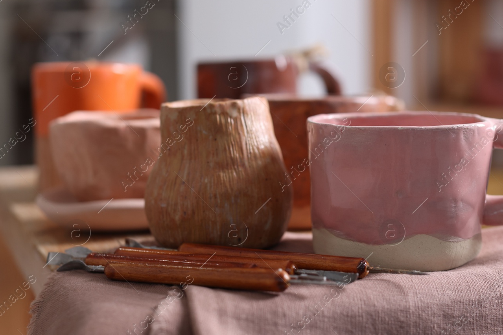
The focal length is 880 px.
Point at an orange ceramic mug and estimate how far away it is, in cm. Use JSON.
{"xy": [85, 96], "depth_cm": 68.6}
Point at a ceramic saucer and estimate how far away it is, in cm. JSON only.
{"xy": [93, 211], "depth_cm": 56.8}
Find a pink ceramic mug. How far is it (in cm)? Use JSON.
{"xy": [420, 185], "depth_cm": 46.7}
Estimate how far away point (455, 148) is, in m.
0.468
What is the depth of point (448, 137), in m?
0.466
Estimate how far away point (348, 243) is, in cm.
48.4
